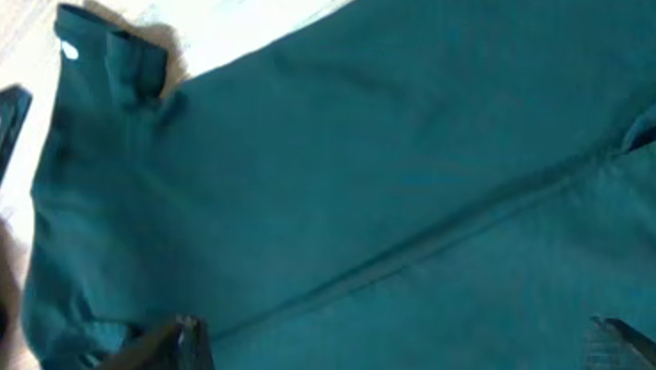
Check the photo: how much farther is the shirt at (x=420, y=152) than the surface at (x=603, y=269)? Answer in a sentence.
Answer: The front-to-back separation from the surface at (x=603, y=269) back to the shirt at (x=420, y=152) is 55 mm.
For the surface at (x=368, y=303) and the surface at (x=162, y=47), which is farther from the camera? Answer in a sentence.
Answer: In this photo, of the surface at (x=368, y=303) and the surface at (x=162, y=47), the more distant one is the surface at (x=162, y=47).
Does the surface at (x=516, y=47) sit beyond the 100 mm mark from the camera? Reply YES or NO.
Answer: YES
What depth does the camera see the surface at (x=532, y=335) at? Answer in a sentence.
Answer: In camera coordinates, the surface at (x=532, y=335) has a depth of 272 mm.
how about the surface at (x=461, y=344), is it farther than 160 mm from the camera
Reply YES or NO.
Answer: YES
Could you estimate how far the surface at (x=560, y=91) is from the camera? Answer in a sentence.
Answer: Looking through the camera, the surface at (x=560, y=91) is about 250 mm away.
